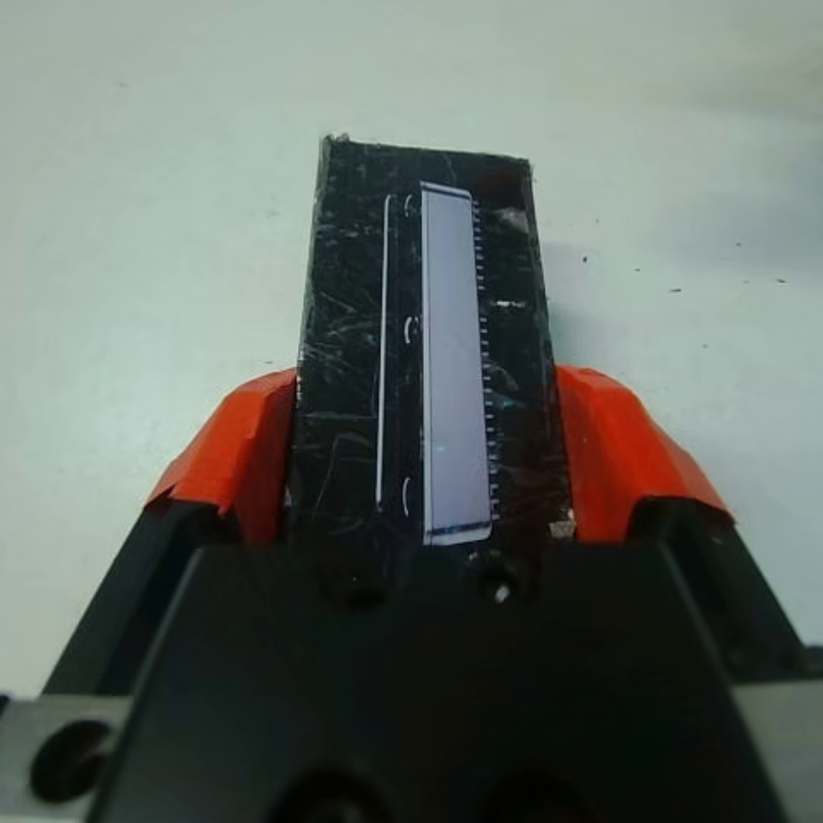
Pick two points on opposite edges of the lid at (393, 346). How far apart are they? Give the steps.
Real span ≈ 5.6 cm
Endpoints: (302, 339), (552, 360)
Apparent span = sqrt((552 - 302)^2 + (360 - 339)^2) = 251 px
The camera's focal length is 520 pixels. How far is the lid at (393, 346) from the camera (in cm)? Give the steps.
Depth = focal length * real span / apparent span = 520 * 5.6 / 251 = 11.6 cm
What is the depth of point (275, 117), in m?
0.225
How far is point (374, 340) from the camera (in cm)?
11.5
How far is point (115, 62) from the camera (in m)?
0.244
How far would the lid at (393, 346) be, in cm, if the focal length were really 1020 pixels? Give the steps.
Depth = focal length * real span / apparent span = 1020 * 5.6 / 251 = 22.8 cm
